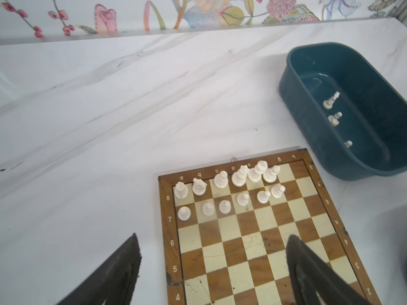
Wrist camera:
If the gripper were to line up with the board at [249, 243], would it shift left or right?
A) left
B) right
B) right
Tell me how much farther the gripper must advance to line up with the board at [249, 243].
A) 0.044 meters
B) 0.080 meters
B) 0.080 meters
